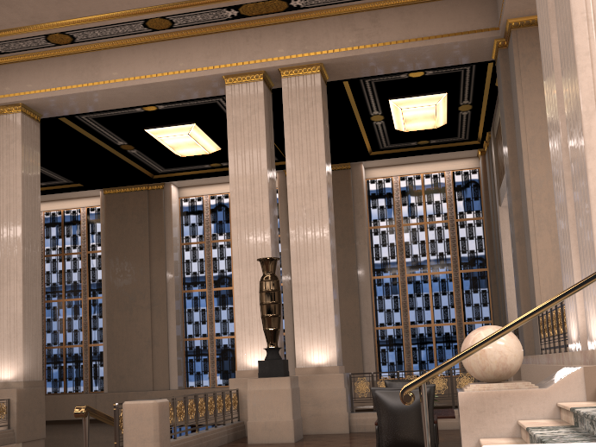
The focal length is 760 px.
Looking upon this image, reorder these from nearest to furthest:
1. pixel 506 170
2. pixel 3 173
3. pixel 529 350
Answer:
1. pixel 529 350
2. pixel 506 170
3. pixel 3 173

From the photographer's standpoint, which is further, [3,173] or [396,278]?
[396,278]

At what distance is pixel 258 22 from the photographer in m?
13.7

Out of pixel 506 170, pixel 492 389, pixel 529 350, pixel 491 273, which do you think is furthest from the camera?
pixel 491 273

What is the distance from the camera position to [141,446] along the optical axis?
7.54m

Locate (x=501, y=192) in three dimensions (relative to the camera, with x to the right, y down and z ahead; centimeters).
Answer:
(444, -65, 1685)

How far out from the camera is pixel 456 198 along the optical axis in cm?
2007

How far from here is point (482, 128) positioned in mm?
18130

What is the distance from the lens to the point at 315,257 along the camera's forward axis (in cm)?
1297

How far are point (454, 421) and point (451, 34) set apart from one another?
6363mm

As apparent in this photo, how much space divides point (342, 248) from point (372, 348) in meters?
2.66

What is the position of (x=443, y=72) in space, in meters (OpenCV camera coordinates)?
(2.75, -2.85, 14.70)

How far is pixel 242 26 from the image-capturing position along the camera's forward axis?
13788 mm

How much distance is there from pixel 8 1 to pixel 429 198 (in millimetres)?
11543

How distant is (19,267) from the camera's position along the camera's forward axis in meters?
14.0

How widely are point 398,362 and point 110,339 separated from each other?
7800 mm

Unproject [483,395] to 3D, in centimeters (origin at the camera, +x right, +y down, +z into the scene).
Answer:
(145, 135, 590)

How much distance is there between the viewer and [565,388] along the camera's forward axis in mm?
5799

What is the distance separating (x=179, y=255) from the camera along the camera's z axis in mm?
21146

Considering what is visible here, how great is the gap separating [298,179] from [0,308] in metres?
6.06

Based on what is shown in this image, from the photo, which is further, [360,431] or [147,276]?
[147,276]

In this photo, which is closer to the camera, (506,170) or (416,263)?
(506,170)

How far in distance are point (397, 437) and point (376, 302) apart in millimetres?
12557
